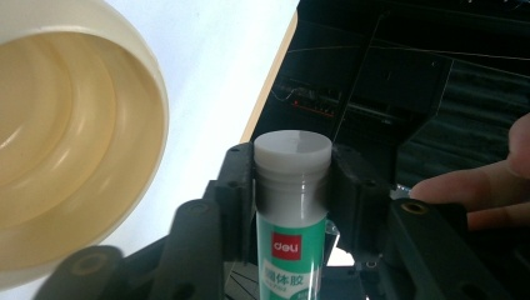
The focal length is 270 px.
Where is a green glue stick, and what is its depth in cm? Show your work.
Position in the image: (291, 151)
Edges: (258, 214), (325, 214)
Span in pixels = 325 − 258 = 67 px
True span ≈ 2.3 cm
Distance = focal length × true span ÷ span in pixels = 270 × 2.3 ÷ 67 = 9.3 cm
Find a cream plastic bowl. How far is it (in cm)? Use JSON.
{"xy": [83, 99], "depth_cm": 14.5}
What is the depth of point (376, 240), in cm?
7.8
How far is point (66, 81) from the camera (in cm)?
14.8
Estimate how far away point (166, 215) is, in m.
0.33
